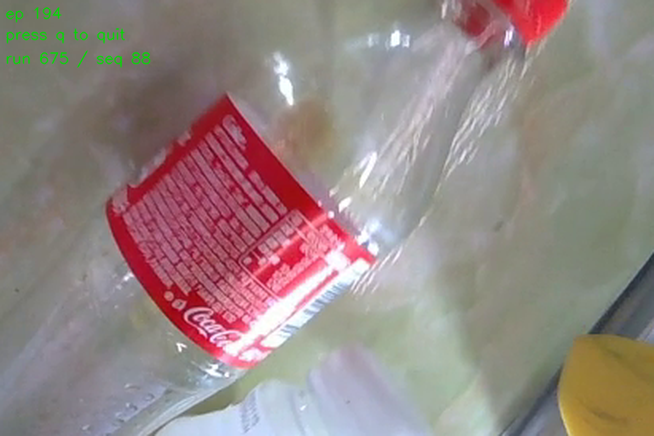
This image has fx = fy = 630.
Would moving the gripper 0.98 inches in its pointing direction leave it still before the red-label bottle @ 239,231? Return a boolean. true
